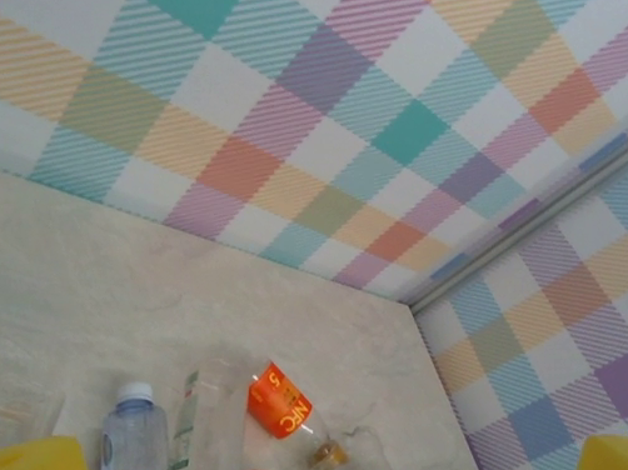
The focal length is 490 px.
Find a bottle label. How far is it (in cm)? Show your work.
Position in the image: (279, 405)
Endpoints: (255, 382), (298, 425)
Size in pixels = sqrt((298 - 255)^2 + (425 - 382)^2) = 61 px
Physical size: about 7.2 cm
Distance from the camera = focal length * physical size / size in pixels = 490 * 7.2 / 61 = 57.8 cm
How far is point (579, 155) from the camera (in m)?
0.853
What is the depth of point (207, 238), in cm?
75.1
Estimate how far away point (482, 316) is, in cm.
100.0
